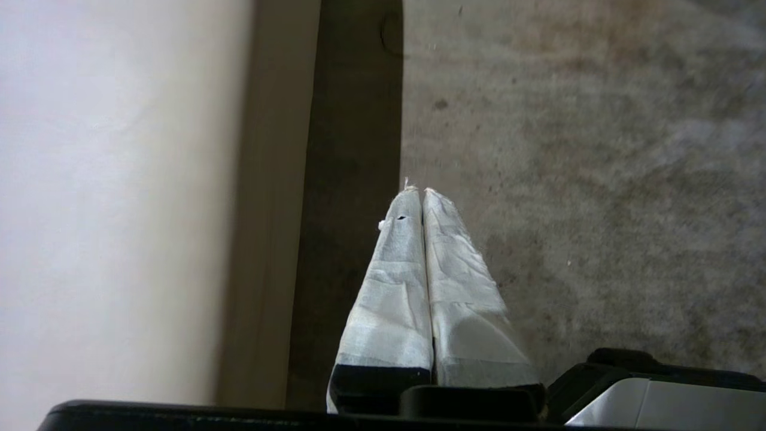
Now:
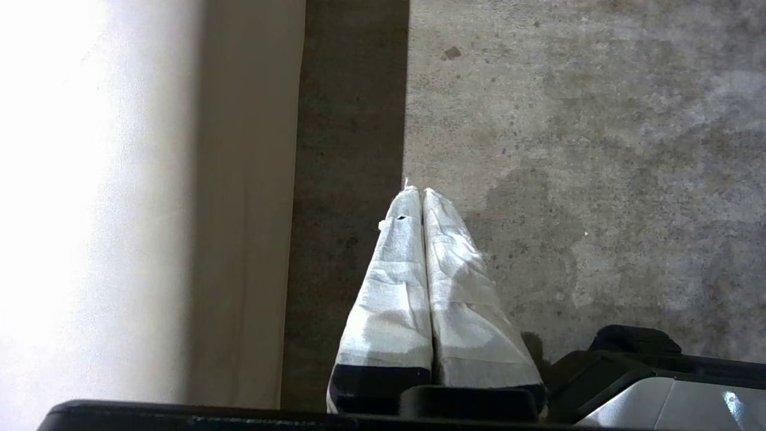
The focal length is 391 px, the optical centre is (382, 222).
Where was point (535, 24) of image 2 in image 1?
[512, 80]
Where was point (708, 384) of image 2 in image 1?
[682, 383]
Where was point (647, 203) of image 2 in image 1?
[623, 234]
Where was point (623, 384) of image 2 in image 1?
[603, 387]
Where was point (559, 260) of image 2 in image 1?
[546, 288]
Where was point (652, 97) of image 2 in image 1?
[619, 142]
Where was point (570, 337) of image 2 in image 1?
[560, 363]
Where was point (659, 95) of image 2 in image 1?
[624, 140]
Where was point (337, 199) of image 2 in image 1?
[339, 232]
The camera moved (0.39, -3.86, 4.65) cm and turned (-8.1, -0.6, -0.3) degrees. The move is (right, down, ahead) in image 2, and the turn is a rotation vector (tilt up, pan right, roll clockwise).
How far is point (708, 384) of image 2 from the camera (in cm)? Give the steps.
Match in image 1: (682, 383)
Lens distortion: small
Without the rotation = (682, 383) rotated by (8.1, 0.6, 0.3) degrees = (674, 324)
Parallax in y = 324 − 384 = -60 px
Pixels from centre = 324 − 222 = 102 px
Depth = (focal length × move down − pixels from centre × move ahead) ÷ parallax = (391 × (-3.86) − 102 × 4.65) ÷ (-60) = (-1509.26 − 474.3) ÷ (-60) = -1983.56 ÷ (-60) = 33.1 cm
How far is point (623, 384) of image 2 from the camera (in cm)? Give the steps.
Match in image 1: (603, 387)
Lens distortion: small
Without the rotation = (603, 387) rotated by (8.1, 0.6, 0.3) degrees = (597, 327)
Parallax in y = 327 − 384 = -57 px
Pixels from centre = 327 − 222 = 105 px
Depth = (focal length × move down − pixels from centre × move ahead) ÷ parallax = (391 × (-3.86) − 105 × 4.65) ÷ (-57) = (-1509.26 − 488.25) ÷ (-57) = -1997.51 ÷ (-57) = 35.0 cm
